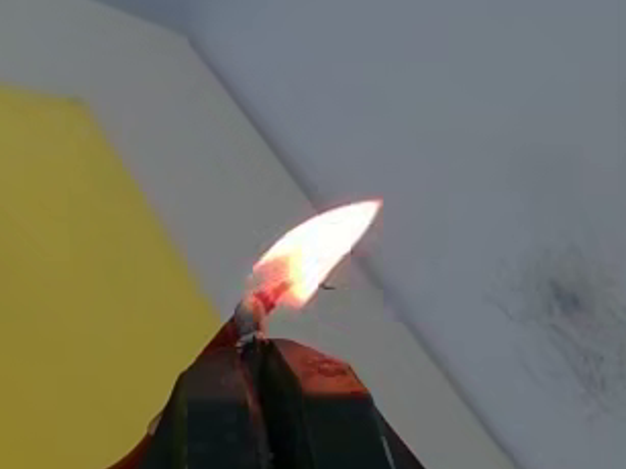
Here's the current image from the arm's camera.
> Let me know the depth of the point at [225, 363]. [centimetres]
8 cm
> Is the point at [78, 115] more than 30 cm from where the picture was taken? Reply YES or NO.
YES
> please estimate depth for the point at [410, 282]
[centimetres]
78 cm
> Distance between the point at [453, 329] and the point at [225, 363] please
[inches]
27 in
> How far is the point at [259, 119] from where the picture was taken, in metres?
0.83 m
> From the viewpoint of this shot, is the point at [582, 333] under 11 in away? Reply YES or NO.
NO
